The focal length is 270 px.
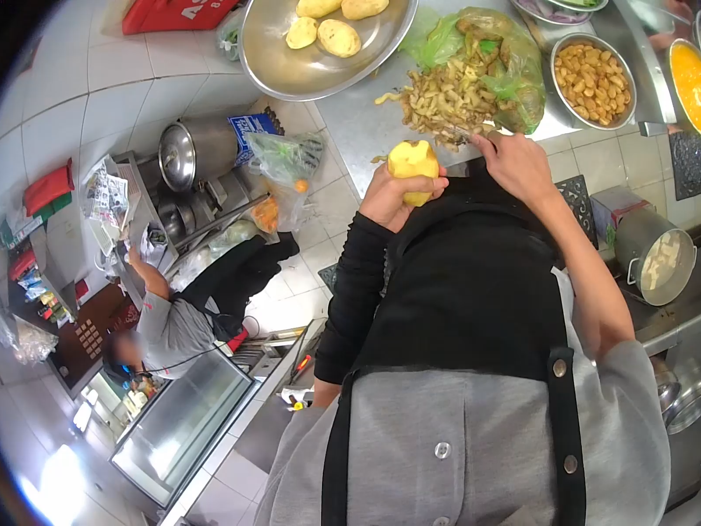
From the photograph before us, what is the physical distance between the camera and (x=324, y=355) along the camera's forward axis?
1.309 ft

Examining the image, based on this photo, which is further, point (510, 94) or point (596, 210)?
point (596, 210)

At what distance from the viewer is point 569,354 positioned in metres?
0.153

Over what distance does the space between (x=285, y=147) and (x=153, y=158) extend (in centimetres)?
80.4

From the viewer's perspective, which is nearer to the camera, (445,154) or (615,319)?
(615,319)

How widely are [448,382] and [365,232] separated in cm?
22.3

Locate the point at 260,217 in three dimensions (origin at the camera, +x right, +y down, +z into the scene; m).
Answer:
(-0.626, -0.314, 1.785)

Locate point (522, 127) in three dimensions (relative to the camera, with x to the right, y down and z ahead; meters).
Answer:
(0.269, -0.224, 0.328)

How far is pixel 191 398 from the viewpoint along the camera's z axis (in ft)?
6.029

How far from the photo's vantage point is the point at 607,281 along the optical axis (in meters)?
0.238

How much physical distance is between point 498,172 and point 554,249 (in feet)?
0.484

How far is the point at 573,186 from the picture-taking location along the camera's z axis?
0.965 meters

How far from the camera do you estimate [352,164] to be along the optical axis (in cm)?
54.2

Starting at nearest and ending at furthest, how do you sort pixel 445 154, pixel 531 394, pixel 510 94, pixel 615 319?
pixel 531 394
pixel 615 319
pixel 510 94
pixel 445 154

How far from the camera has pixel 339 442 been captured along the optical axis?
0.197 meters

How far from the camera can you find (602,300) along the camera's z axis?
238 mm

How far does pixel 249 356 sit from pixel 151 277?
1.765 metres

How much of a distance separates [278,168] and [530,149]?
128.0 cm

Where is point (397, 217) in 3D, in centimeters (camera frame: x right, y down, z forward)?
(6.6, -6.5, 37.5)

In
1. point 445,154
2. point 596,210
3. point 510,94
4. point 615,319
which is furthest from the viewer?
point 596,210

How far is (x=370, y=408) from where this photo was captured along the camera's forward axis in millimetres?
208

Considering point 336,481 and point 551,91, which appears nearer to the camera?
point 336,481

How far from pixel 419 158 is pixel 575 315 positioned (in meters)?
0.339
